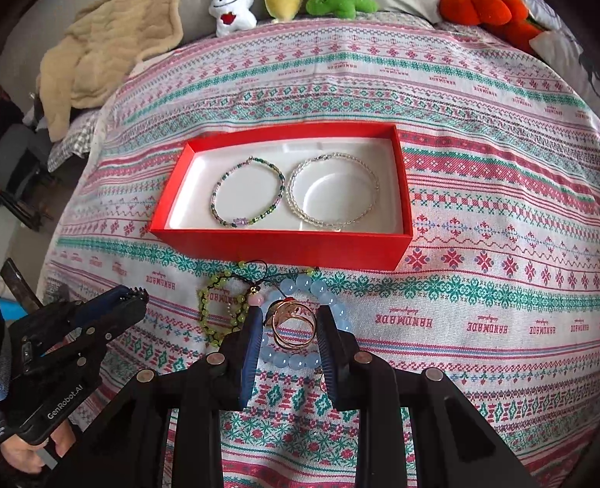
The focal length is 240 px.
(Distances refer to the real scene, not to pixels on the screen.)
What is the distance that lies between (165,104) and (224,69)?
0.130m

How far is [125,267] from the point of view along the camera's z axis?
0.673ft

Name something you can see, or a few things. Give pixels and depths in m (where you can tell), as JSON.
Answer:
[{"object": "gold ring", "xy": [292, 326]}, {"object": "red box", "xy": [282, 245], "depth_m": 0.148}, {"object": "beige throw", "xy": [104, 49]}, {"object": "clear beaded bracelet", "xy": [332, 193]}, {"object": "pale blue bead bracelet", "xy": [317, 289]}, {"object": "green beaded bracelet", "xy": [246, 193]}]

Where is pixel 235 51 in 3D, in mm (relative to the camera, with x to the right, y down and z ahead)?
(-111, -351, 314)

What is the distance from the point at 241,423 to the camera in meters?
0.129

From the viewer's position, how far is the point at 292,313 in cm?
16.1

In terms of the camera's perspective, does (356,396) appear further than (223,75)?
No

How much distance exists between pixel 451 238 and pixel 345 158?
0.347 feet

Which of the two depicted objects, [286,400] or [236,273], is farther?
[236,273]

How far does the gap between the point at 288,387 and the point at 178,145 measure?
303 millimetres

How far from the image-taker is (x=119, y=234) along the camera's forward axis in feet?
0.709

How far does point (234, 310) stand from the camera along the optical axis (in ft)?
0.578

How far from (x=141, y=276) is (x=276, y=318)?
0.491ft

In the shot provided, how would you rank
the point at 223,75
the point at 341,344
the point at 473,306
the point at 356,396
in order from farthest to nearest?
1. the point at 223,75
2. the point at 473,306
3. the point at 341,344
4. the point at 356,396

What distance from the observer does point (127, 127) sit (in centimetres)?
33.6

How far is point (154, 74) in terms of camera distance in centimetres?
36.9

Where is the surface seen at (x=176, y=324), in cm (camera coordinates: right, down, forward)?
(-10.7, 6.9, 17.8)

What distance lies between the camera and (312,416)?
12.9cm
